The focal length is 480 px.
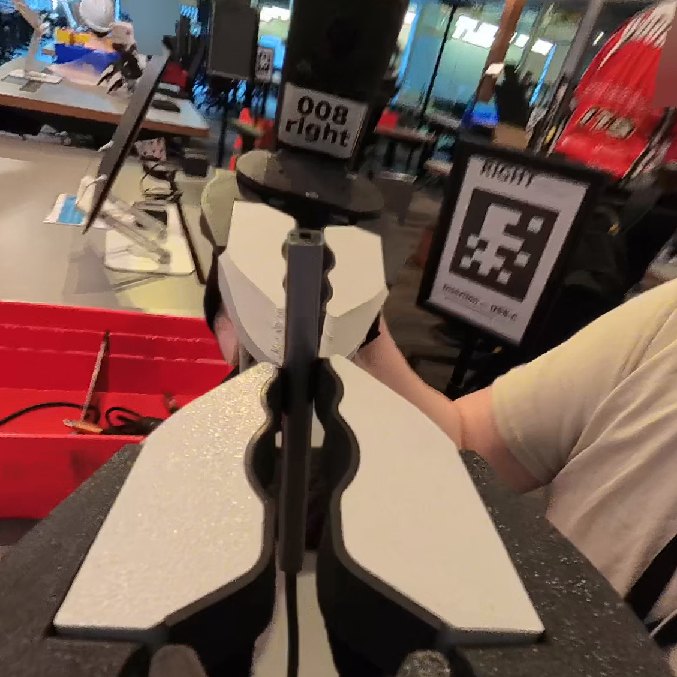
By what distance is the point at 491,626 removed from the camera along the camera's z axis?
0.06 m

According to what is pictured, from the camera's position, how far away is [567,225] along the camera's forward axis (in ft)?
2.59

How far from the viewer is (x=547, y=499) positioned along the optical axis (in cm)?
43.2

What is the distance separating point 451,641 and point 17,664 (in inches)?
2.13

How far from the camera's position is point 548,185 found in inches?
31.29

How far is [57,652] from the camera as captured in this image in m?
0.05

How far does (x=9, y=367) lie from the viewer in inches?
19.58

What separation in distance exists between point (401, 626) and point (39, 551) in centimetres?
5.4

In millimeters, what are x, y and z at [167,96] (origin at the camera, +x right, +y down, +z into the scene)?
(-793, -1077, 2311)

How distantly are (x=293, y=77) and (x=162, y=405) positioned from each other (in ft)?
1.36

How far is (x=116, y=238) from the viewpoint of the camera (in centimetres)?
103.9

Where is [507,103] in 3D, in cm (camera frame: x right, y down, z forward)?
(92.2, -128.0, 297.4)

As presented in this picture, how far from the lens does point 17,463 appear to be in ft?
1.09

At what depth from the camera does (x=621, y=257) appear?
1488mm

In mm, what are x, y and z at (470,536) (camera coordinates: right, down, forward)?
(21, 32, 75)
